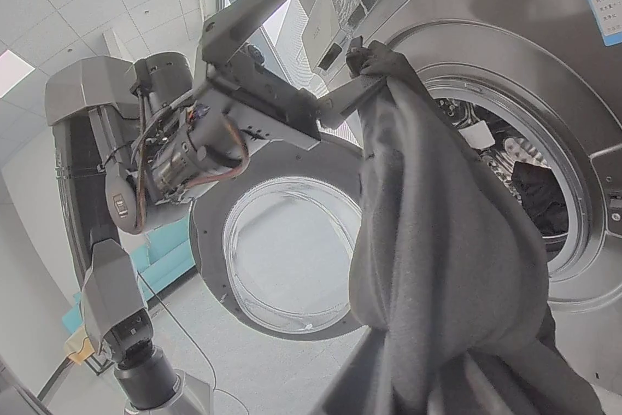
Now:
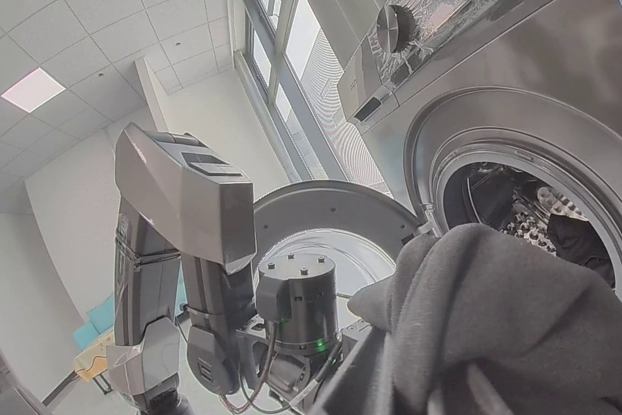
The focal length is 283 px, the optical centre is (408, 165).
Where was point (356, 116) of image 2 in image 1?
[320, 65]
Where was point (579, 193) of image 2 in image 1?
[528, 123]
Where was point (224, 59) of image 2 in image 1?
[195, 25]
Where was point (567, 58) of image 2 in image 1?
out of view
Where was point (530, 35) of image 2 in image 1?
out of view
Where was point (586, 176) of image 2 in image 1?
[532, 105]
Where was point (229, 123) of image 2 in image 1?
hidden
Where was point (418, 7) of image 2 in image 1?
out of view
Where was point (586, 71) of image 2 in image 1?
out of view
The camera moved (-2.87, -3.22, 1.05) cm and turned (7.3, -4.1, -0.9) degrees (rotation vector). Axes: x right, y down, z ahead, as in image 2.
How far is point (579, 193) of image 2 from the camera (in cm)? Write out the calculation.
Same point in image 1: (528, 123)
Lens distortion: too large to triangulate
Estimated depth ≈ 24.3 cm
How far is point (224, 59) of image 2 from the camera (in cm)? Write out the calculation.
Same point in image 1: (195, 25)
Lens distortion: too large to triangulate
Estimated depth ≈ 329.7 cm
